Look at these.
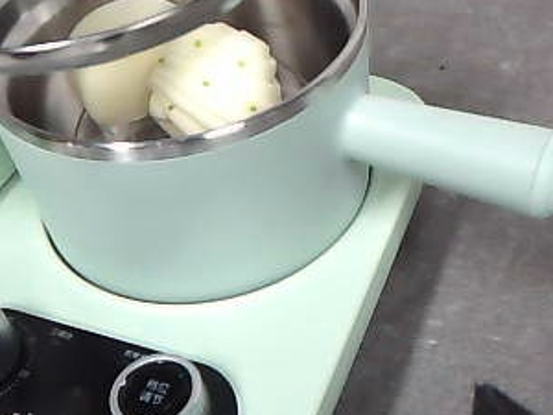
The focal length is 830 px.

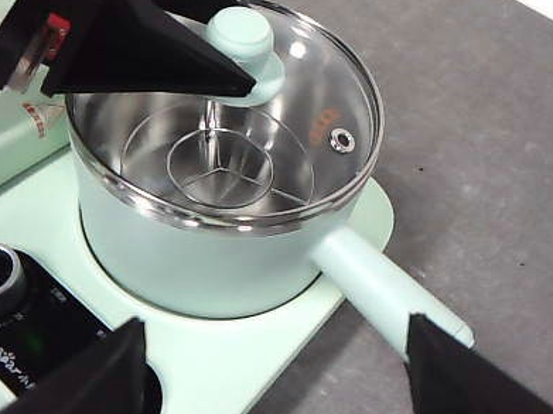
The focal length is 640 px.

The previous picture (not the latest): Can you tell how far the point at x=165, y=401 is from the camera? around 0.285 meters
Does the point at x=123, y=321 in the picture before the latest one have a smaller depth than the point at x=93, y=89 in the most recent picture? no
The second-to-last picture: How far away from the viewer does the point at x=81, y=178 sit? around 0.297 meters
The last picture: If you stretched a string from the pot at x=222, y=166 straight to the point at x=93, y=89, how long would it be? around 0.099 meters
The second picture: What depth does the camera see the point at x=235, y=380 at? around 0.324 meters
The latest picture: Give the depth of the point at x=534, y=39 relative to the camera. around 0.644 meters
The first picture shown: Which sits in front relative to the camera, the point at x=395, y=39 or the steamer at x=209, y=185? the steamer at x=209, y=185
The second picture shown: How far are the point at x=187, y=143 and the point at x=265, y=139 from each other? around 0.044 meters
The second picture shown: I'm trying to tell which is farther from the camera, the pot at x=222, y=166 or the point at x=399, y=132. the point at x=399, y=132
